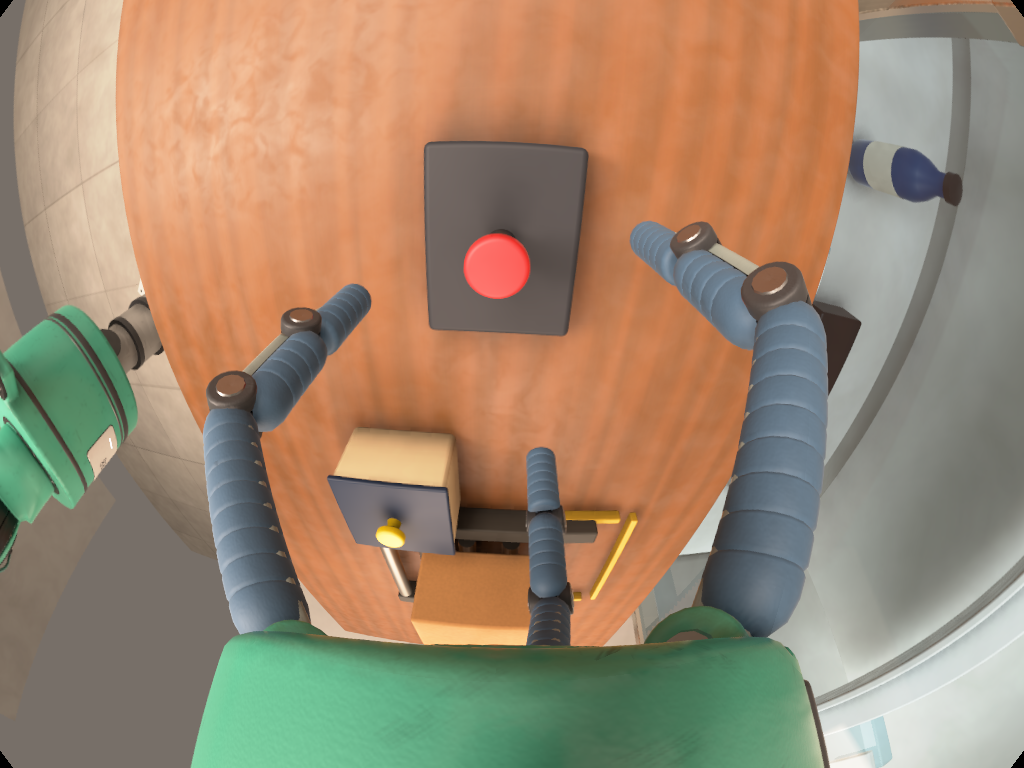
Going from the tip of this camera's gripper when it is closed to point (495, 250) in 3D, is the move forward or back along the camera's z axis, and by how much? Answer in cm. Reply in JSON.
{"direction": "forward", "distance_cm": 6.6}

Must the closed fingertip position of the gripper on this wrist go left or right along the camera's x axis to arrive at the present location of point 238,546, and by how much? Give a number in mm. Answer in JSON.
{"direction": "left", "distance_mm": 51}

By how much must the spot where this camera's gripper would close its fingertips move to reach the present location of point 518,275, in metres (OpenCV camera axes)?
(0.004, -0.052, 0.075)

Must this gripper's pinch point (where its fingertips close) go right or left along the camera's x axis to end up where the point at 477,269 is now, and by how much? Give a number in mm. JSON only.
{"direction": "left", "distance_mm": 23}

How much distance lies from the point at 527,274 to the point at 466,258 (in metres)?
0.04

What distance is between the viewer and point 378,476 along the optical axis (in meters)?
0.41

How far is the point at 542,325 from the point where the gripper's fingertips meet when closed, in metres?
0.18

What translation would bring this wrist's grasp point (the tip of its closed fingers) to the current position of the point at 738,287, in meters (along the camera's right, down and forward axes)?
(0.049, -0.002, -0.094)

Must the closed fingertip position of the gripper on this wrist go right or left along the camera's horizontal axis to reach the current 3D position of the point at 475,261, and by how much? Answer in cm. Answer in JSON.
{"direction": "left", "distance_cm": 2.4}

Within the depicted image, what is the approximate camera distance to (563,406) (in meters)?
0.45

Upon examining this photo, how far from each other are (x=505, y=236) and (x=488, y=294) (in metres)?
0.04

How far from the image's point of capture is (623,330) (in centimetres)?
38.9

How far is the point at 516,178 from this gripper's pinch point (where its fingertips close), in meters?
0.17

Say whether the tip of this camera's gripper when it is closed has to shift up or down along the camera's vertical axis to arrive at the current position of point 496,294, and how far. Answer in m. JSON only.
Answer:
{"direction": "up", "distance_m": 0.041}

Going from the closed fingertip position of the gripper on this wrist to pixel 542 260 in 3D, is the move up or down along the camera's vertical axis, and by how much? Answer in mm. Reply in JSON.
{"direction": "up", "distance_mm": 84}

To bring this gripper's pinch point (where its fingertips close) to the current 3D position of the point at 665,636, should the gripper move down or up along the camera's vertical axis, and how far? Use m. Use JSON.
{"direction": "down", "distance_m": 0.051}

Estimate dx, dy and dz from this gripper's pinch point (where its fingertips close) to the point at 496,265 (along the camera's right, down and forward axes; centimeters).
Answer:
(-1.1, -5.8, 7.1)

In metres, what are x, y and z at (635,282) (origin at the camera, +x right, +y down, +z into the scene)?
(0.124, -0.102, 0.357)

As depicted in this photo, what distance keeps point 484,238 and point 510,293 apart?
0.04m

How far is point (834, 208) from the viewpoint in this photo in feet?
0.94
